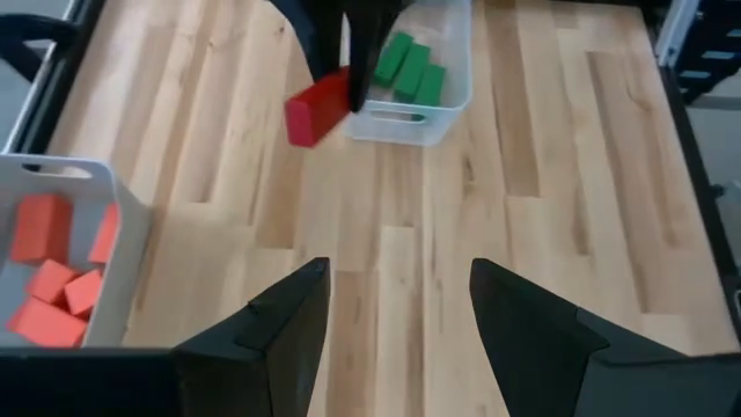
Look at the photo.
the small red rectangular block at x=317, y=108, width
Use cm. 2.3
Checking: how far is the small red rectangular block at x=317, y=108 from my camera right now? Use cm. 18.3
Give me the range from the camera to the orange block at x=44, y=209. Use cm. 34.2
